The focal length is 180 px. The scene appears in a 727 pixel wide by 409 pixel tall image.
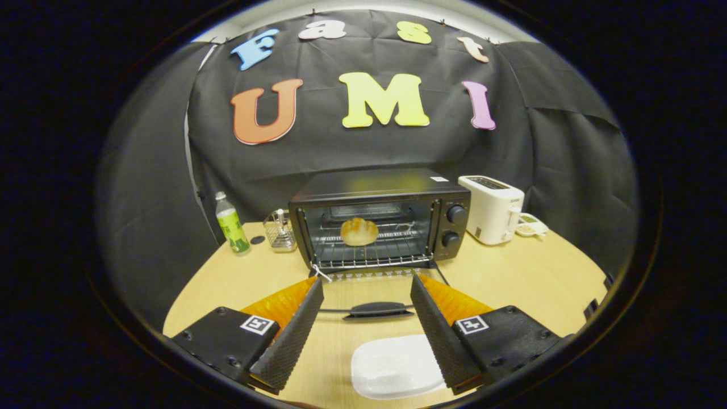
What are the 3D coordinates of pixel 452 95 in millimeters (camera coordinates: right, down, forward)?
(365, -556, 578)

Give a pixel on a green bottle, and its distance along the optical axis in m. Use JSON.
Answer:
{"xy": [232, 224], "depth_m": 0.363}

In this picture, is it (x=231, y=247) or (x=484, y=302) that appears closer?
(x=484, y=302)

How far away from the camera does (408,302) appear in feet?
0.90

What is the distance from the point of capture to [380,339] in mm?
201

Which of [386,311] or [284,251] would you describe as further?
[284,251]

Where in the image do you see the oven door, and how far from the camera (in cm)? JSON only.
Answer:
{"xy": [369, 295], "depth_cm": 29.6}

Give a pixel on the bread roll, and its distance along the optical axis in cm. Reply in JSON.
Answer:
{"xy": [359, 232], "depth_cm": 34.0}

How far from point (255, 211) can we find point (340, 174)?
419 millimetres

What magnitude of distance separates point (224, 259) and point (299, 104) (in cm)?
64.1

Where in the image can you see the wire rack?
(375, 250)

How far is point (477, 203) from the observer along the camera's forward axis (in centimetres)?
41.1

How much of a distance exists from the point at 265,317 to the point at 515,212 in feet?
1.63

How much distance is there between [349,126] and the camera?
23.01 inches

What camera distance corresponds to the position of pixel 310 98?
1.733 ft

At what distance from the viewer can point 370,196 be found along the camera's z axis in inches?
11.28

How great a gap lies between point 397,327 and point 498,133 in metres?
0.96

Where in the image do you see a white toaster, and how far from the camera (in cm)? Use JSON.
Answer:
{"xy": [493, 207], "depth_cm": 35.7}

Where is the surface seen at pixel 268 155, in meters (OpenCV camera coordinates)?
(-0.357, -0.215, 0.559)

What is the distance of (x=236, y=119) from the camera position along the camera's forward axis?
0.48 metres

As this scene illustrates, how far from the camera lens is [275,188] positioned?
1.970 ft

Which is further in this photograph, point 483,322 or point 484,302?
point 484,302

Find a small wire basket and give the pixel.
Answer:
(279, 230)
